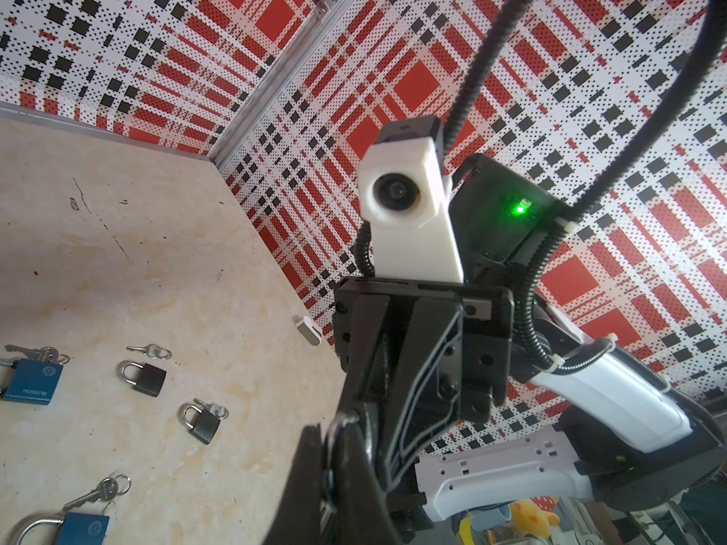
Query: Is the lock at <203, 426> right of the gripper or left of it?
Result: left
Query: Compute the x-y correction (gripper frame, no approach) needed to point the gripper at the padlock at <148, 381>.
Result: left by 219 mm, down by 196 mm
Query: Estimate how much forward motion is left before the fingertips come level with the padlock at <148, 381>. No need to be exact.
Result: 221 mm
